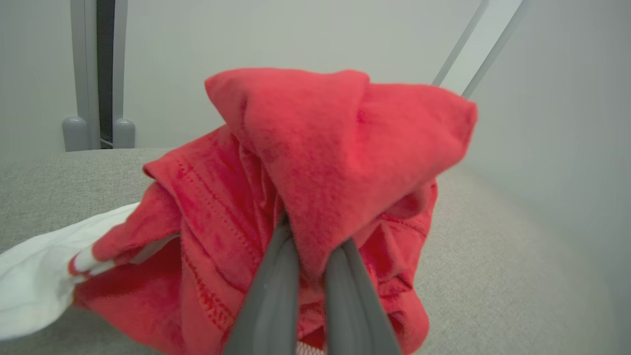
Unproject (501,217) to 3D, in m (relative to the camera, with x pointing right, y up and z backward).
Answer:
(0.382, -0.084, -0.476)

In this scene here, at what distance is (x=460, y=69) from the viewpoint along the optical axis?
889 mm

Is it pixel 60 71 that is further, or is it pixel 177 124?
pixel 177 124

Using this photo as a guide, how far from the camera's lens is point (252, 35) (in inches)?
20.75

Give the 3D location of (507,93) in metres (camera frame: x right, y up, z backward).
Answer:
(0.629, 0.269, -0.756)

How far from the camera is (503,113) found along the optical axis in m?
0.77

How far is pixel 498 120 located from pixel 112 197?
39.25 inches

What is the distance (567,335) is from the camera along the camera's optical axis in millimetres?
264

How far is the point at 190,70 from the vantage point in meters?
0.51

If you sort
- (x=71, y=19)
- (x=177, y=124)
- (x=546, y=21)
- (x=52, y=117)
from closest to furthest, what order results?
(x=71, y=19)
(x=52, y=117)
(x=177, y=124)
(x=546, y=21)

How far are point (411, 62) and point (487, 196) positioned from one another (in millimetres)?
567

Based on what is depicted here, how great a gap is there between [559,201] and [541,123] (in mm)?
229

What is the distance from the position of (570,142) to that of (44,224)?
1.01 m

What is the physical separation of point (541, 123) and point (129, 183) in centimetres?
97.0

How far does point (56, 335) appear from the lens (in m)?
0.12

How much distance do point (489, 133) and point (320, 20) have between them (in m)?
0.67

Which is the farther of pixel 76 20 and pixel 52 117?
pixel 52 117

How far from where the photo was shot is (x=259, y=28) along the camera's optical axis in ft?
1.72

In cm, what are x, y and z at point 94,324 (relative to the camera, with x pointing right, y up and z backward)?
(-12.3, -8.3, -12.8)

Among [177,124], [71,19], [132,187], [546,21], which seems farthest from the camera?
[546,21]

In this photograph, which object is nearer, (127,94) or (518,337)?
(518,337)

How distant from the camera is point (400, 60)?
82.8cm

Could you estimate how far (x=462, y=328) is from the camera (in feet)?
0.72
